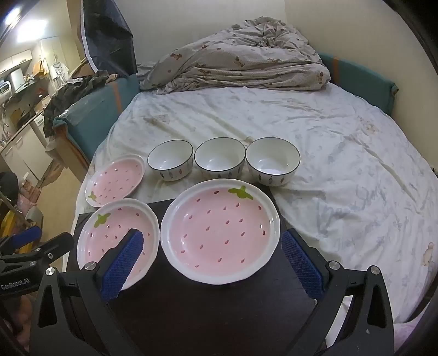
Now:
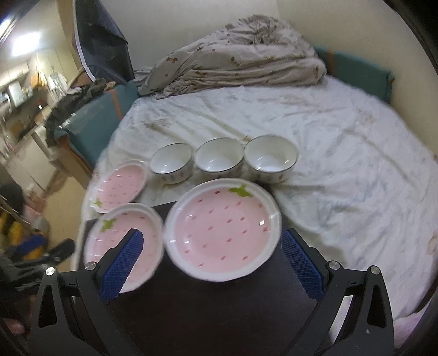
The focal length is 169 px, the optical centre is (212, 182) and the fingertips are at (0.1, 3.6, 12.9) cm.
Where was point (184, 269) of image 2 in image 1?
[179, 269]
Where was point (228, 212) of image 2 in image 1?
[227, 213]
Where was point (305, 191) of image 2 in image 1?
[306, 196]
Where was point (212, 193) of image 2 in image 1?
[211, 193]
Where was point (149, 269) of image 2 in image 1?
[143, 269]
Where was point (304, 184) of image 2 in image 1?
[305, 189]
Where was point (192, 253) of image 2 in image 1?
[188, 253]
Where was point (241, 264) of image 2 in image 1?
[239, 268]
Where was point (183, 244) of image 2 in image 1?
[180, 244]
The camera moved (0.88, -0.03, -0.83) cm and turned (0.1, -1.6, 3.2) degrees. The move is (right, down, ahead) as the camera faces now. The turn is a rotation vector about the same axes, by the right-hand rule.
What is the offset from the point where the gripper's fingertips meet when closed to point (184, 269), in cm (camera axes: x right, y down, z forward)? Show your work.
Same point in image 1: (179, 269)
Lens distortion: too large to triangulate
Depth by eye ~ 22.8 cm
Right of the camera ~ -4.2 cm
Down from the camera ~ 13.0 cm
Offset = (right, down, depth) - fingertips = (-4.2, 13.0, 22.8) - (0.1, 3.6, 12.9) = (-4.3, 9.4, 9.9) cm
If I closed now, would that point be between the fingertips? no
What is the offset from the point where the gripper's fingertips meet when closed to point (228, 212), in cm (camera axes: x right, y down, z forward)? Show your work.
Same point in image 1: (227, 213)
Lens distortion: small
With the camera's turn undone = (227, 213) rotated by (-0.1, 1.6, -3.2) degrees = (233, 212)
Disparity in x = 233 - 228 = 5 px, too small to triangulate
Depth by eye ~ 31.7 cm
Right of the camera = (x - centre x) * depth / focal length = (228 - 212) * 31.7 / 169 = 3.0 cm
Down from the camera = (y - centre y) * depth / focal length = (212 - 182) * 31.7 / 169 = 5.6 cm
Offset = (right, down, depth) - fingertips = (3.0, 5.6, 31.7) - (0.1, 3.6, 12.9) = (2.9, 2.0, 18.8) cm
If I closed now, would that point be between the fingertips? no
